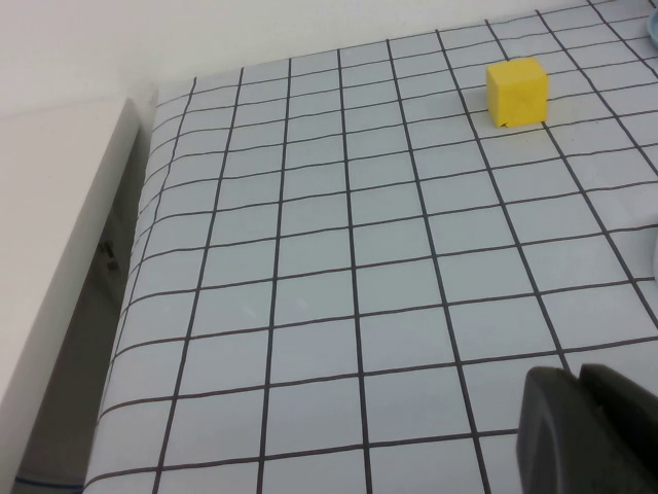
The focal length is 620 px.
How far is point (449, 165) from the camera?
1.447 feet

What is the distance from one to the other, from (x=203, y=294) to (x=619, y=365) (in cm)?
23.0

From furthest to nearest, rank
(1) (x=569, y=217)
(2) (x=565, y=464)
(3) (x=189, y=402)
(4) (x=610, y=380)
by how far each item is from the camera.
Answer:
1. (1) (x=569, y=217)
2. (3) (x=189, y=402)
3. (4) (x=610, y=380)
4. (2) (x=565, y=464)

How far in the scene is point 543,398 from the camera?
0.326 feet

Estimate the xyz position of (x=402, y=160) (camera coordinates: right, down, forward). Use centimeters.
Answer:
(5.2, -6.8, 45.7)

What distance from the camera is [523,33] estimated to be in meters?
0.58

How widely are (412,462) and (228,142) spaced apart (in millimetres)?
330

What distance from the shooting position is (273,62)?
63.0cm

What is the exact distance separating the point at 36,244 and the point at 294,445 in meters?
0.28

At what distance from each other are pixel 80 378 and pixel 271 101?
293mm

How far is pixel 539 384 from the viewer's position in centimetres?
10.4

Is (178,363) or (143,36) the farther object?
(143,36)

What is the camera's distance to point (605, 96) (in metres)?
0.48

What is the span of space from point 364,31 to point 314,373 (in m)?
0.42

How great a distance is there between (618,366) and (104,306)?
1.562 feet

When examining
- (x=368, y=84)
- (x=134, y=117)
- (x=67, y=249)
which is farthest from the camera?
(x=134, y=117)

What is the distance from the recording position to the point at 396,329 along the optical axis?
0.33 metres

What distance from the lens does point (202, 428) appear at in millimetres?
306

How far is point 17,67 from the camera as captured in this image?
0.63 metres

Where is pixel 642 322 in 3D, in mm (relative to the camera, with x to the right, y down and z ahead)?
(153, 35, 311)

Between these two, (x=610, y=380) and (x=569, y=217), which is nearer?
(x=610, y=380)

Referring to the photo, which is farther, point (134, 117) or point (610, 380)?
point (134, 117)

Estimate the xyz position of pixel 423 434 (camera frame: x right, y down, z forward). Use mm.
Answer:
(42, 82, 284)
